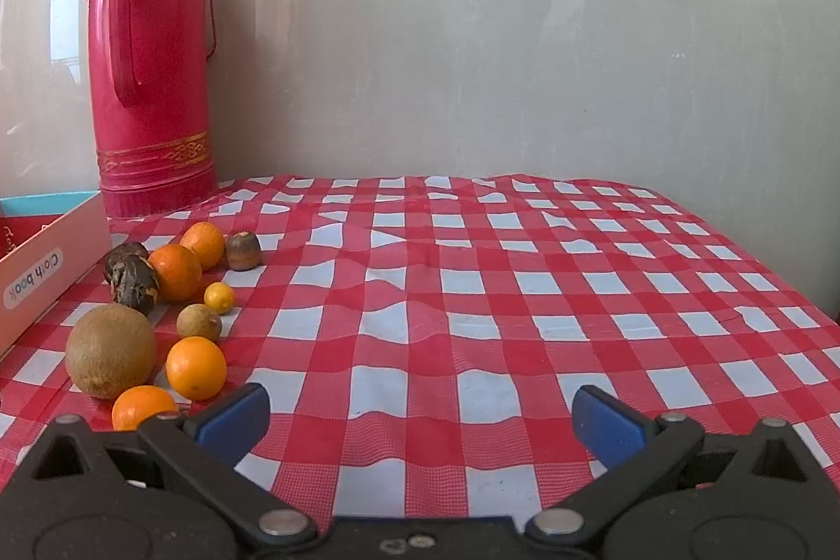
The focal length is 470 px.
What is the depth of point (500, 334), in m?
0.269
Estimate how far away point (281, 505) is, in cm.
6.1
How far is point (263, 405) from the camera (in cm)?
12.3
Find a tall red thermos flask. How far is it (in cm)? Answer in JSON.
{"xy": [150, 52], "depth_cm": 36.6}
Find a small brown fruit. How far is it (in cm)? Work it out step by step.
Position in the image: (241, 247)
Edge pixels: (240, 232), (246, 270)
Size in pixels = √((246 − 240)² + (270 − 232)²) = 38 px
Physical size ≈ 2.9 cm
Depth = focal length × physical size / size in pixels = 470 × 2.9 / 38 = 35.9 cm
